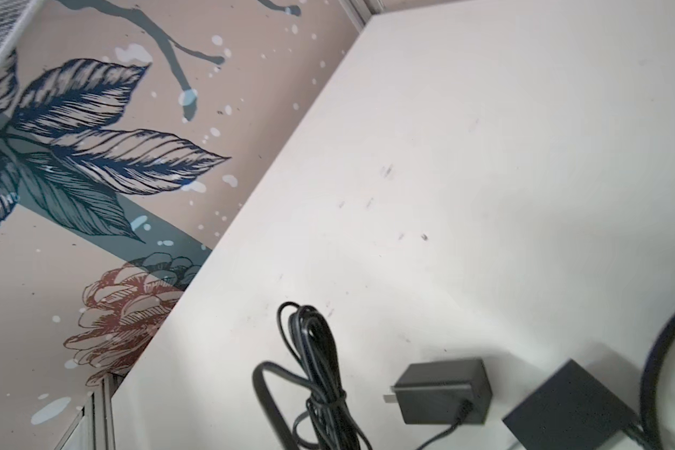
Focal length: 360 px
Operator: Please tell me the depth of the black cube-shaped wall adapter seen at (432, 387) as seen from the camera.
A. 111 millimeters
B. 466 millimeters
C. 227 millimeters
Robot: C
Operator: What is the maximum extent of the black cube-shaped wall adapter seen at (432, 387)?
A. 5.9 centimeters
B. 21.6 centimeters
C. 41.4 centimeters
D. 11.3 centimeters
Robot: A
